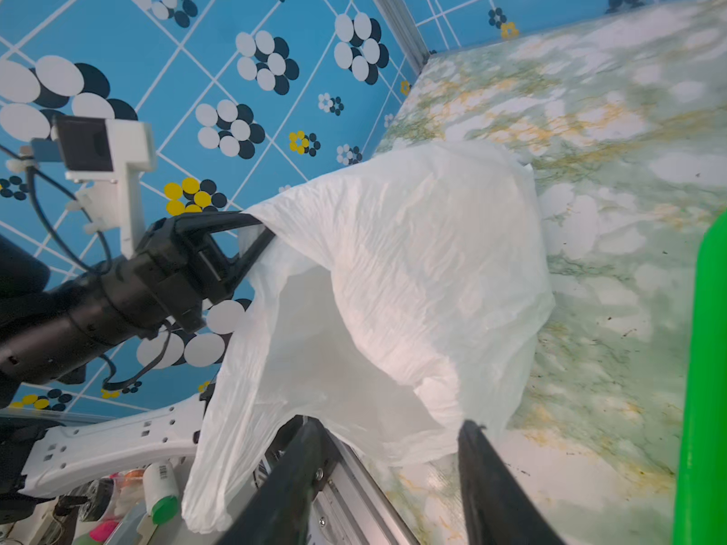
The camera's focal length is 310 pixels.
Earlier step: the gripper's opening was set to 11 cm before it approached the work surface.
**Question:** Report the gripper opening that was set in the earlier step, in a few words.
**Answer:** 11 cm

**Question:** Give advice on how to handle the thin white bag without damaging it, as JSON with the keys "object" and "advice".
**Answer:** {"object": "thin white bag", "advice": "Grip it gently by the rim and move slowly so that it doesn't tear or snag."}

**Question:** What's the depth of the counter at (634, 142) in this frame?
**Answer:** roughly 33.1 cm

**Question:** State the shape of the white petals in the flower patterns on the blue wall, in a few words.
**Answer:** Rounded ovals

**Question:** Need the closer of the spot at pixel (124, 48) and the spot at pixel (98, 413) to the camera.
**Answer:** the spot at pixel (124, 48)

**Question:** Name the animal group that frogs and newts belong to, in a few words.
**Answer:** Amphibians

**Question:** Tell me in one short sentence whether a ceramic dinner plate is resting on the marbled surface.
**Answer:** No, there is no ceramic dinner plate on the marbled surface.

